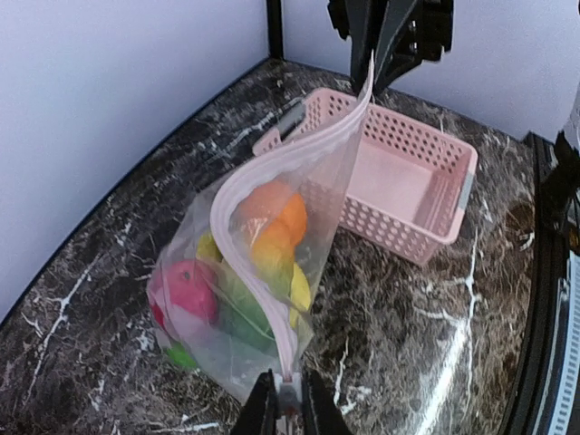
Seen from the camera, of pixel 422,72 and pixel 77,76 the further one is pixel 422,72.
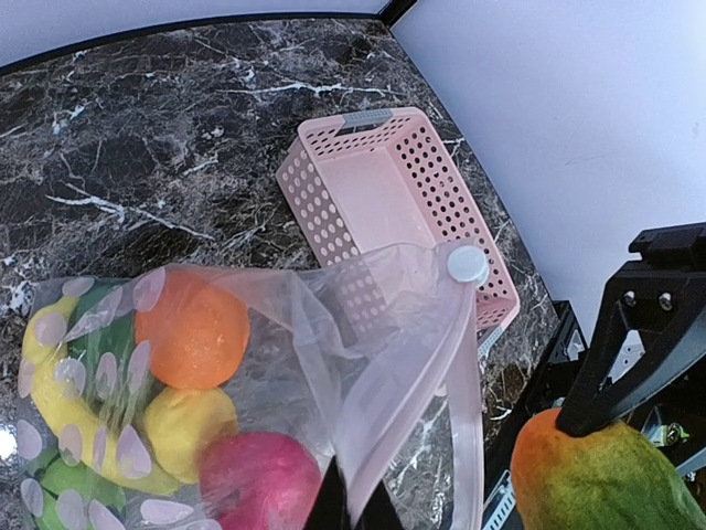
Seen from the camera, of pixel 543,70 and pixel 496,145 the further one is pixel 496,145.
